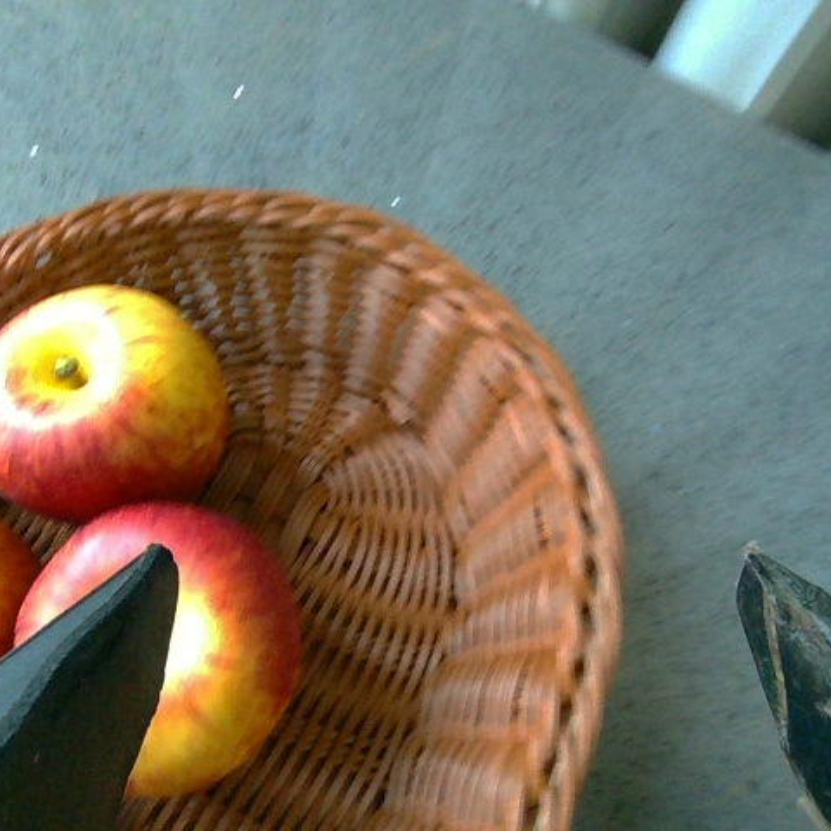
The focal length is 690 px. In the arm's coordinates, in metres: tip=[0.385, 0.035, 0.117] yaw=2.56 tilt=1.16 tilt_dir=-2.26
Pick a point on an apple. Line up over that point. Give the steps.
Apple: pixel (96, 399)
Where the gripper would land: (291, 757)
Error right in the picture ~ -0.075 m
Error up in the picture ~ 0.082 m
Picture right, in the arm's axes = (cos(yaw), sin(yaw)) = (cos(2.56), sin(2.56)) = (-0.836, 0.549)
Picture up, in the arm's axes = (-sin(yaw), cos(yaw)) = (-0.549, -0.836)
Move = error right * picture right + error up * picture up = -0.075 * (-0.836, 0.549) + 0.082 * (-0.549, -0.836) = (0.018, -0.110) m
Target = tip + move = (0.385, 0.035) + (0.018, -0.110) = (0.403, -0.075) m
Distance to move = sqrt(0.018**2 + (-0.110)**2) = 0.111 m
Lined up before the move (within 0.02 m)? 0.111 >= 0.02, so no
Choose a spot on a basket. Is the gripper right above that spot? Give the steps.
Basket: pixel (414, 459)
Where the gripper would land: (291, 757)
Error right in the picture ~ 0.034 m
Error up in the picture ~ 0.101 m
Picture right, in the arm's axes = (cos(yaw), sin(yaw)) = (cos(2.56), sin(2.56)) = (-0.836, 0.549)
Picture up, in the arm's axes = (-sin(yaw), cos(yaw)) = (-0.549, -0.836)
Move = error right * picture right + error up * picture up = 0.034 * (-0.836, 0.549) + 0.101 * (-0.549, -0.836) = (-0.084, -0.066) m
Target = tip + move = (0.385, 0.035) + (-0.084, -0.066) = (0.301, -0.031) m
Distance to move = sqrt((-0.084)**2 + (-0.066)**2) = 0.107 m
Lined up (within 0.02 m)? 0.107 >= 0.02, so no
